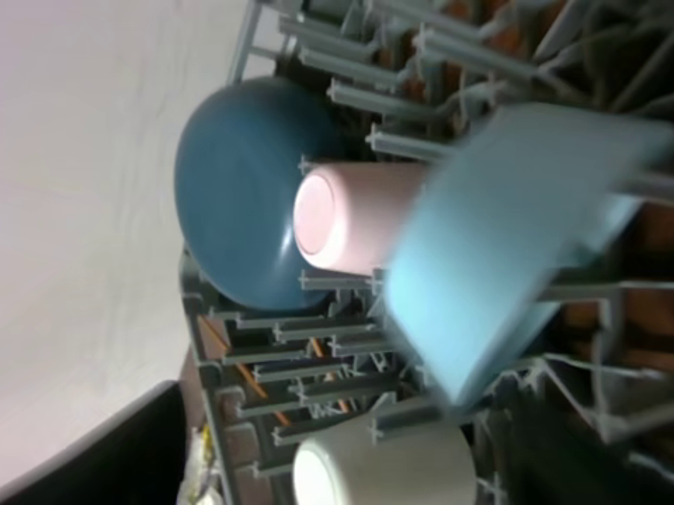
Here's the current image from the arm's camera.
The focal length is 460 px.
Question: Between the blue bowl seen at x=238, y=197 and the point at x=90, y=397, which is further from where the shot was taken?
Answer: The point at x=90, y=397, by depth.

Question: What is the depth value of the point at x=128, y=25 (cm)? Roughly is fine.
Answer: About 45 cm.

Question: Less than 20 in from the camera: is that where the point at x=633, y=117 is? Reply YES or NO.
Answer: YES

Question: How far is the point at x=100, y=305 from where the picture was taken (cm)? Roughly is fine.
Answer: Maybe 70 cm.

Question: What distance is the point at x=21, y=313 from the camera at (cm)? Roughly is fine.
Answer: I'd say 66 cm.

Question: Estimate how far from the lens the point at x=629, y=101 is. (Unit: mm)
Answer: That's 201 mm.

